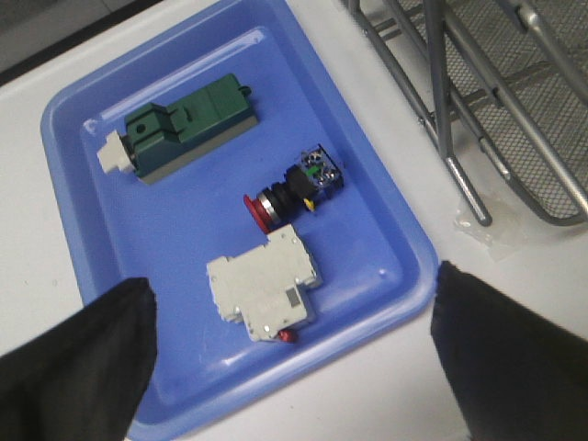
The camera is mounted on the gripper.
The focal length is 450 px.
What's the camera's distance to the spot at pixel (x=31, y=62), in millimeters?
approximately 506 millimeters
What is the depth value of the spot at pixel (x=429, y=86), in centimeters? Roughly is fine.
approximately 39 centimeters
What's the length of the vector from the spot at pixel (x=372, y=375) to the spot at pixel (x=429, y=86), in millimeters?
approximately 238 millimeters
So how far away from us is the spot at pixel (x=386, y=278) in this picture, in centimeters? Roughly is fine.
approximately 34 centimeters
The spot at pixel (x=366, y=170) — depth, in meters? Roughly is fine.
approximately 0.34 meters
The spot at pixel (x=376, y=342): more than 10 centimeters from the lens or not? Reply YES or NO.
YES
